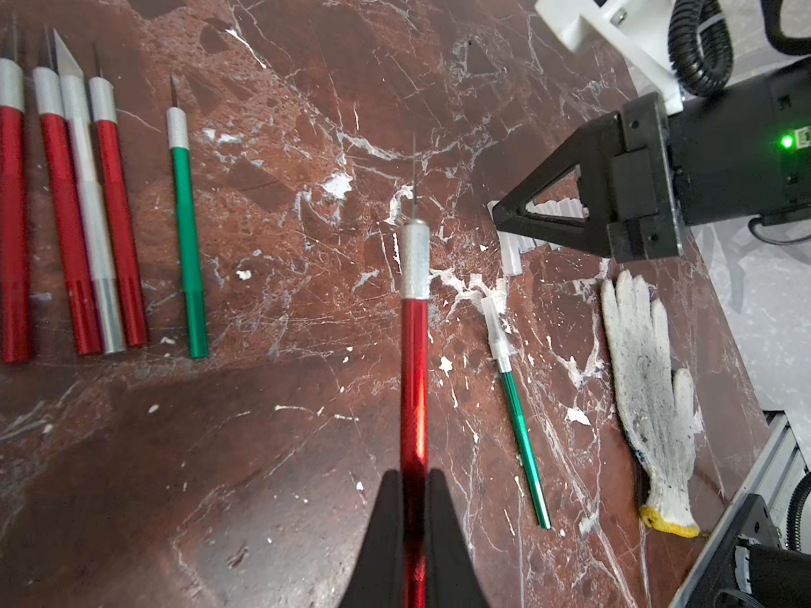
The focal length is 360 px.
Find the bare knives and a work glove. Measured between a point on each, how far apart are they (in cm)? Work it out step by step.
Bare knives: at (12, 231), depth ~ 13.2 cm
Work glove: at (648, 388), depth ~ 34.1 cm
Gap in the image plane ~ 38.6 cm
Depth gap = 34.1 - 13.2 = 20.9 cm
Distance = sqrt(gap in the image plane**2 + depth gap**2) = sqrt(38.6**2 + 20.9**2) = 43.9 cm
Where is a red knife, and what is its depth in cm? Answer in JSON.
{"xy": [413, 365], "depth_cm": 9.7}
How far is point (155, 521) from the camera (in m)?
0.137
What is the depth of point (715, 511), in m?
0.359
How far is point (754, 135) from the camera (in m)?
0.147
